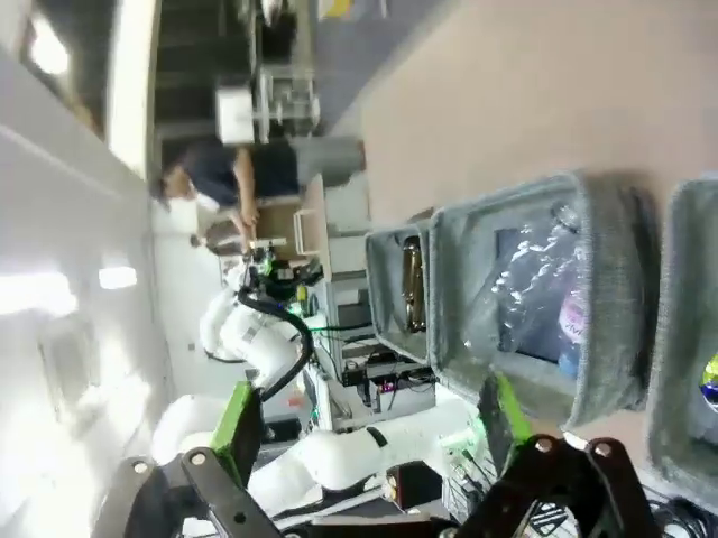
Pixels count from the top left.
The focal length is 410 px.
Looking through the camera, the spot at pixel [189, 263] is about 4886 millimetres away.
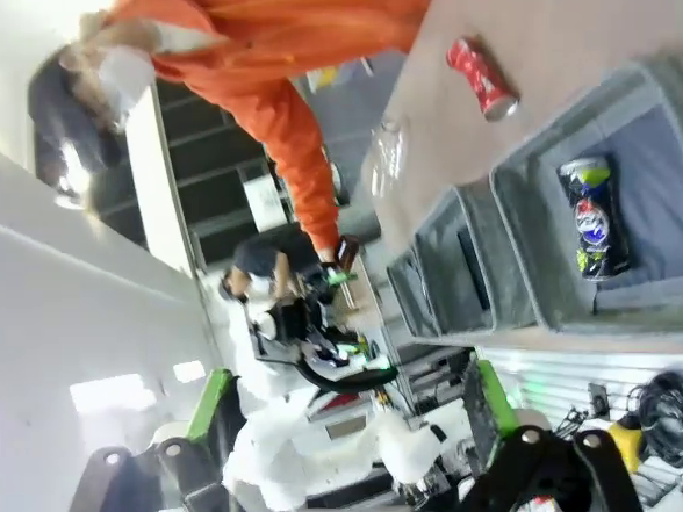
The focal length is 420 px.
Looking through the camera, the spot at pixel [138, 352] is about 3138 millimetres away.
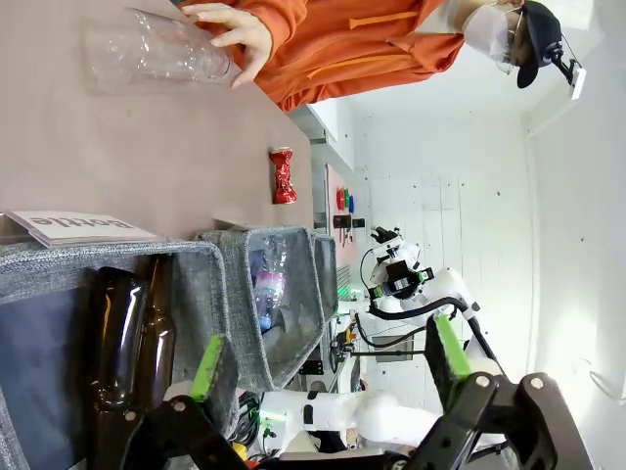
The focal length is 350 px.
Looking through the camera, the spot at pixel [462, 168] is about 3324 millimetres away.
